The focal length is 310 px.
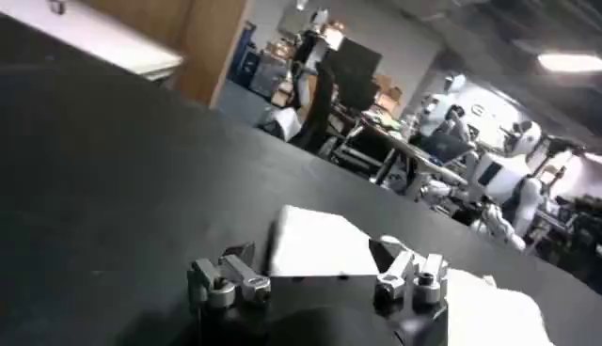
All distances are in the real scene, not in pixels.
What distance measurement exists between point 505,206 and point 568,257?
5.368 ft

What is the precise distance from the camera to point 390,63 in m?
5.981

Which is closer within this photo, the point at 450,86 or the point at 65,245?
the point at 65,245

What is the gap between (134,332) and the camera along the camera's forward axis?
150mm

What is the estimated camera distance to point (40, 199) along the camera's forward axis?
19.3 cm

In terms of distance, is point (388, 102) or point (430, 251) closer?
point (430, 251)

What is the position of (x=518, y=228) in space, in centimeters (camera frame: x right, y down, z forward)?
(126.2, 31.4, 176.7)

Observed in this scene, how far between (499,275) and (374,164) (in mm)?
3716

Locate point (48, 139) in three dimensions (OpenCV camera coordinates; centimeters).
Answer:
(-20.4, -2.7, 25.1)

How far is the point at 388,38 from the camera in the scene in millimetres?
5903

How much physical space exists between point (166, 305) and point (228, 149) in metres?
0.272

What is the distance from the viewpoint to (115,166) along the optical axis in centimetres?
26.1

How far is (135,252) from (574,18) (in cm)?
611.8

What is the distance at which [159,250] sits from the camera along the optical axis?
20.5cm

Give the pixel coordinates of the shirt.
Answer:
[320, 243]

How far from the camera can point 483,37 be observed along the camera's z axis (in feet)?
18.064

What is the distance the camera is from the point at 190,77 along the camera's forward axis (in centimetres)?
106.8

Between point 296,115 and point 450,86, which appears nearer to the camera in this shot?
point 450,86
